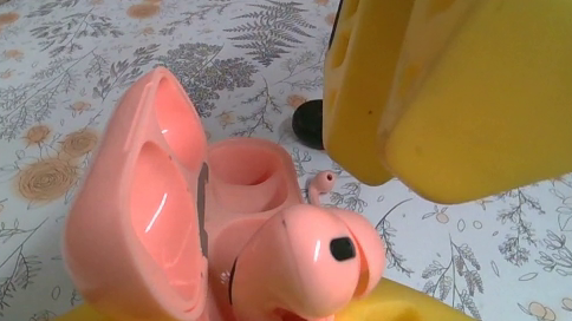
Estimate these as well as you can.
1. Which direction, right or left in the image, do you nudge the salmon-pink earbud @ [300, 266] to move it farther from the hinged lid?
right
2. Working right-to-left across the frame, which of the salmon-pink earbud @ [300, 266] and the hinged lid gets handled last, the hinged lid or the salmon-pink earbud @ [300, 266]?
the hinged lid
